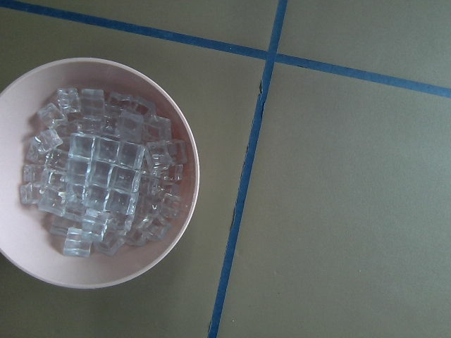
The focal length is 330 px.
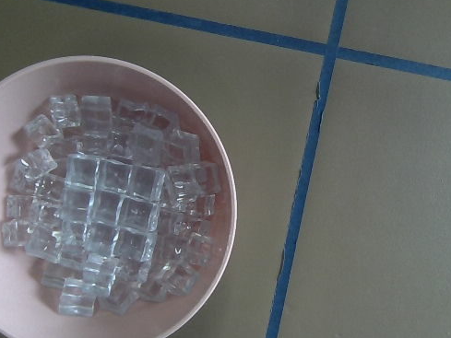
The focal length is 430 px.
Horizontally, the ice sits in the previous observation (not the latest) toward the left.
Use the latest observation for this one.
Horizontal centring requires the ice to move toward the right.
